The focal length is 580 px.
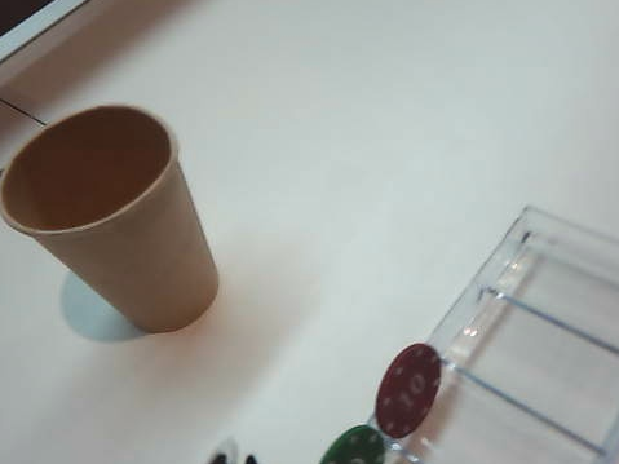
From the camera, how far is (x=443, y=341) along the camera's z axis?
0.26 metres

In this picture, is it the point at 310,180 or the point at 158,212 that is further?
the point at 310,180

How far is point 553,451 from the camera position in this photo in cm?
22.1

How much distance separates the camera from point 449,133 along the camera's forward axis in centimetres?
34.0

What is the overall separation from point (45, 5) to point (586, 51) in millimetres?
419

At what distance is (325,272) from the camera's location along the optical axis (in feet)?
0.97

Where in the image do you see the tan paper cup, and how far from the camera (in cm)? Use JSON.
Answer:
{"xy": [118, 224], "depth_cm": 21.7}

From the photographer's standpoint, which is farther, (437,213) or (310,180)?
(310,180)

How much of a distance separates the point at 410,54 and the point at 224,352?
0.24 meters

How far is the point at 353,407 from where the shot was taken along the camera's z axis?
0.25m

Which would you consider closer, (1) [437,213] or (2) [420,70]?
(1) [437,213]

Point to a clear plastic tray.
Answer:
(589, 359)

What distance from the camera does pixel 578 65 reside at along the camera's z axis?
356 mm

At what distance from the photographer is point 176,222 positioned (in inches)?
9.22

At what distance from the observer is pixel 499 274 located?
0.27m

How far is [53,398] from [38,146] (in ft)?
0.40

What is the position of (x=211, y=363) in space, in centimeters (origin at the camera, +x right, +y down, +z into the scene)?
(-4.6, 6.2, 27.4)

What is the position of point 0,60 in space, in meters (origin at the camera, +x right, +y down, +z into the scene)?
(-0.265, -0.147, 0.501)

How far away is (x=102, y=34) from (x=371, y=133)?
10.91 inches
